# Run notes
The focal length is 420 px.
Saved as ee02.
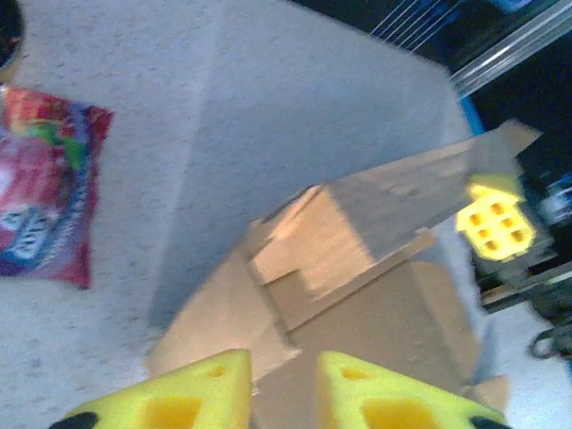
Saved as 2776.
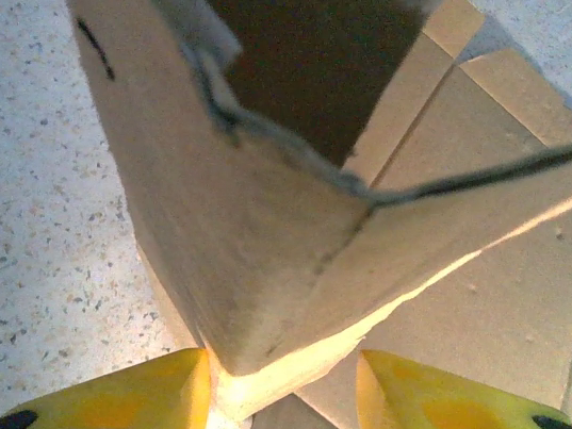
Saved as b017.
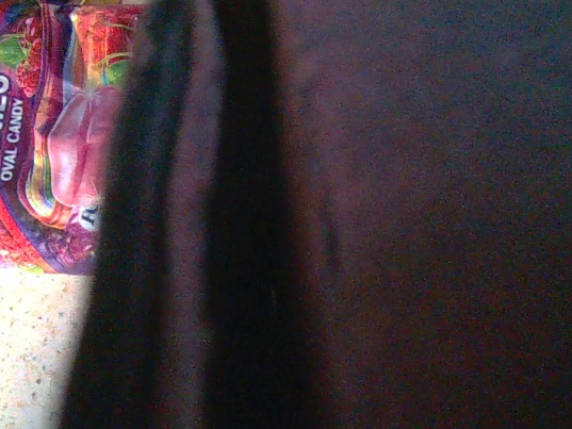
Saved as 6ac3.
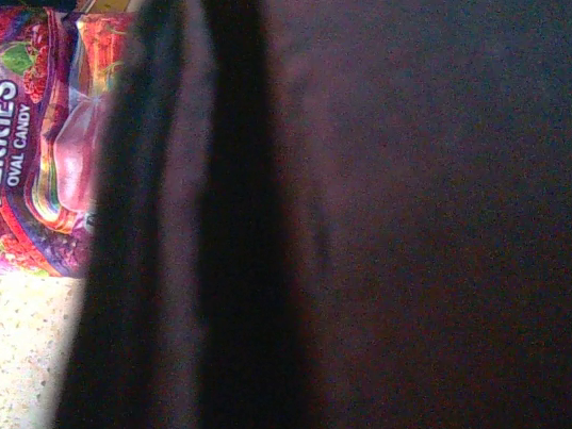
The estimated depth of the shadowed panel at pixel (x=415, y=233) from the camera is 17.7 centimeters.
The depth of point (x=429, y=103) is 19.1 centimeters.
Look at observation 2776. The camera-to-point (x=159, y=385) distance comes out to 7.2 centimeters.
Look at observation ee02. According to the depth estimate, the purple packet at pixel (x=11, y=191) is 22.6 centimeters from the camera.
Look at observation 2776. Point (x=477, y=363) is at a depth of 22.6 centimeters.
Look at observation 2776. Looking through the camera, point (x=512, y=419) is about 6.1 centimeters away.
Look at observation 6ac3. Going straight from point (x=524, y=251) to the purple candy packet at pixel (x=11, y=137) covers 22.1 centimeters.
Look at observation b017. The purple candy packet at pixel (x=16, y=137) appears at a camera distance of 16.9 centimeters.
